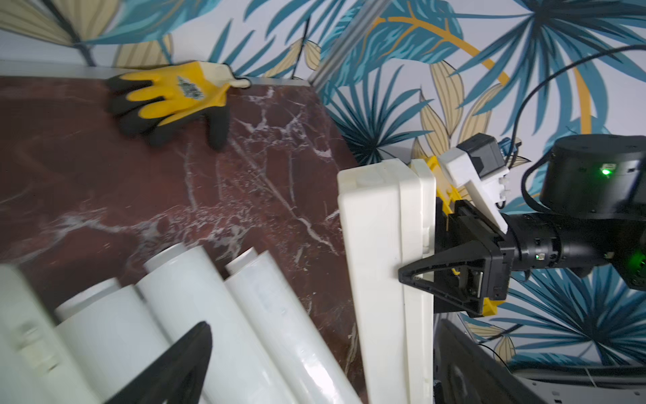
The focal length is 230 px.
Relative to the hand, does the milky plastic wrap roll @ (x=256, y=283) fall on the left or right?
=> Left
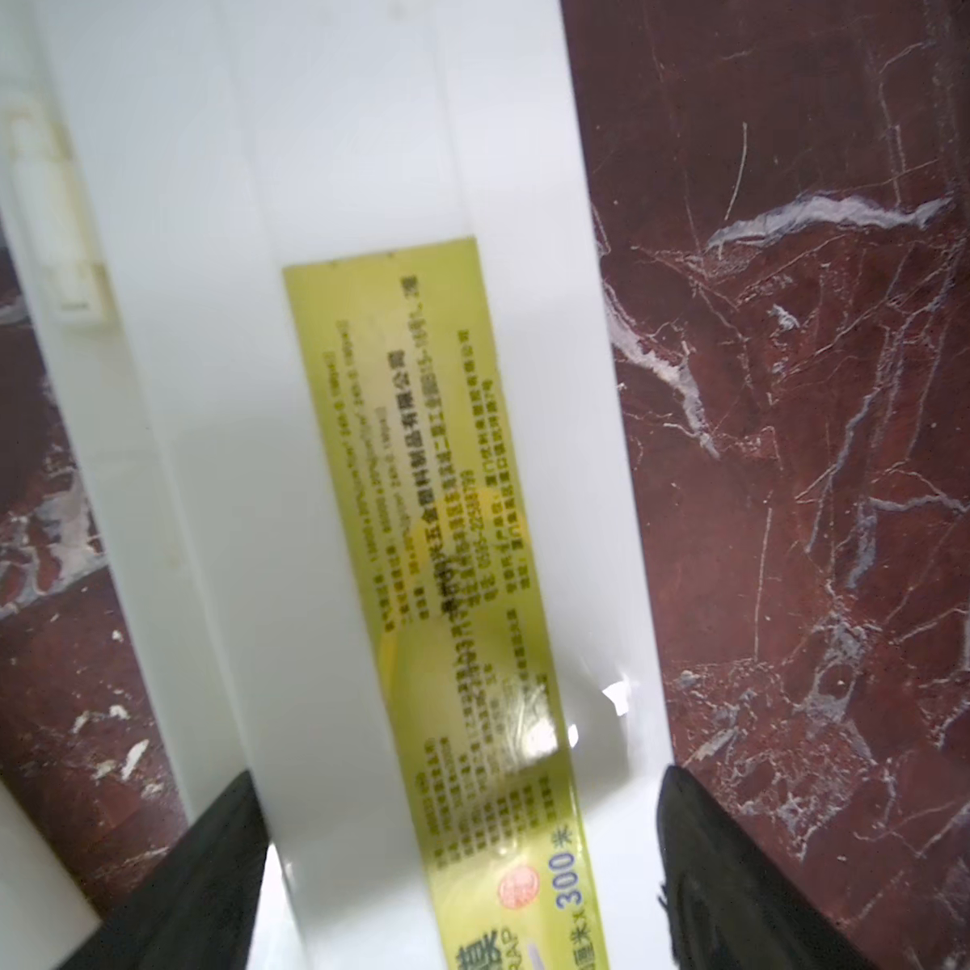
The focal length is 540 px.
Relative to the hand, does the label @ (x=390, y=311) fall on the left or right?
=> Left
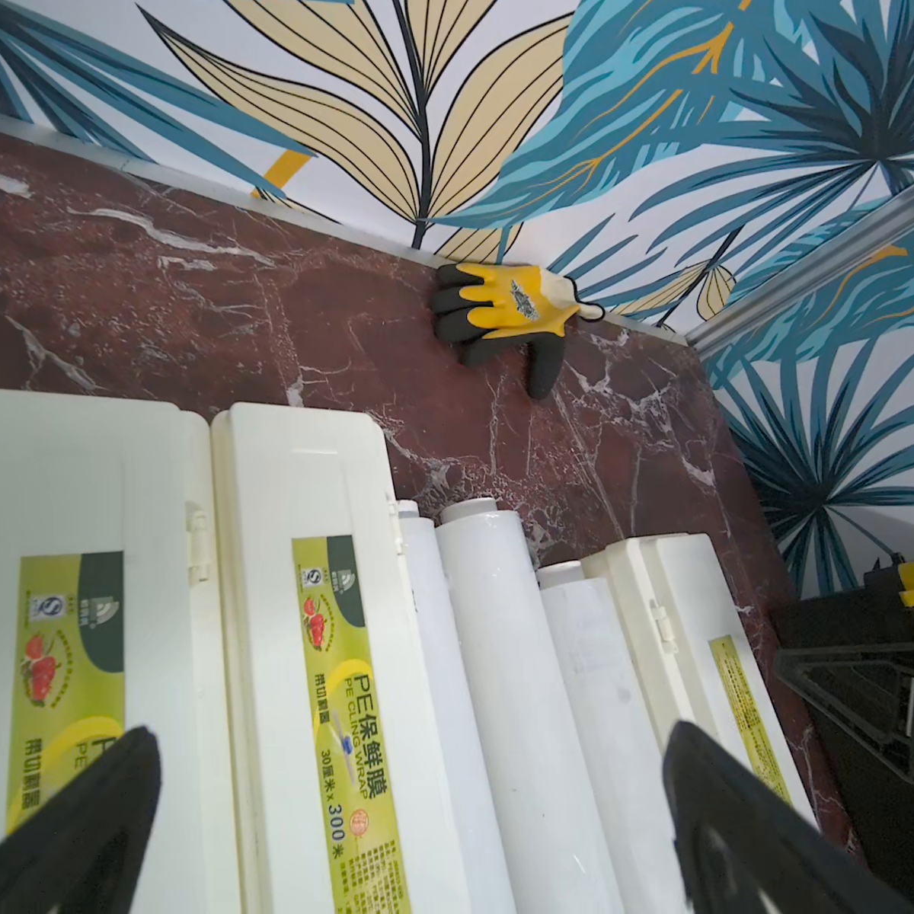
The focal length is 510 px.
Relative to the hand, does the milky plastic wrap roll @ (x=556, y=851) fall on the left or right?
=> Right
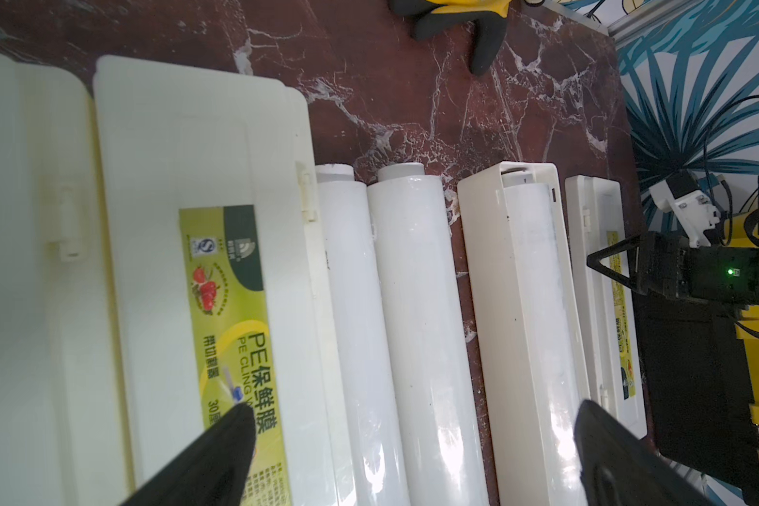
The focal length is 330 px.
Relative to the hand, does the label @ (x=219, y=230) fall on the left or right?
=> Left
